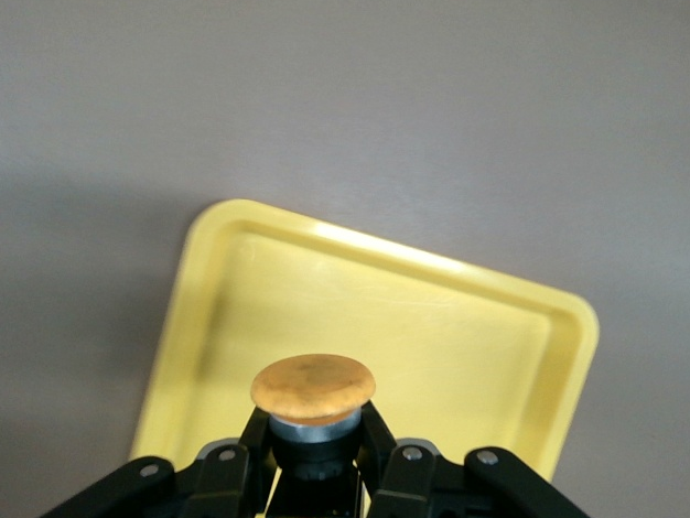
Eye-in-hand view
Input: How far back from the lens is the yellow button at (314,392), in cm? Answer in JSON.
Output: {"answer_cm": 12.1}
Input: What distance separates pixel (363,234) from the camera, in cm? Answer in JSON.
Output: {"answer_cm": 31.9}
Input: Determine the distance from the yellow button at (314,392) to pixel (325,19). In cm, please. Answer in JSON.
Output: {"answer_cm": 29.4}
